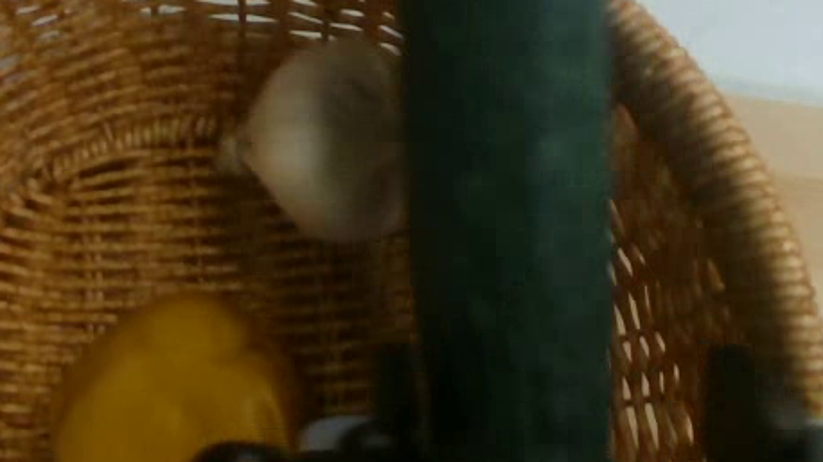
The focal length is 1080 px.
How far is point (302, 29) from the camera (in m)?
0.257
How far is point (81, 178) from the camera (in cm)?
28.0
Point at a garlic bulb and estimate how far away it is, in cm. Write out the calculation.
Pixel: (326, 139)
Opposite edges: (306, 49), (316, 238)
Span in the image = √((316 - 306)² + (238 - 49)²) = 189 px
Physical span ≈ 4.2 cm
Depth = focal length × physical span / span in the image = 1080 × 4.2 / 189 = 24.0 cm
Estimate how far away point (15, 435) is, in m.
0.269
